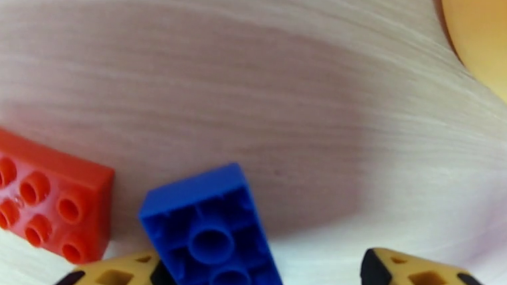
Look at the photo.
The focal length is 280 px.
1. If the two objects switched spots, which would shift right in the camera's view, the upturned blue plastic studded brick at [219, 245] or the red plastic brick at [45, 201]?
the red plastic brick
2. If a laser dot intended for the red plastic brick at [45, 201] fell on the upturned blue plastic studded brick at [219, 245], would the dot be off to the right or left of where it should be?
right
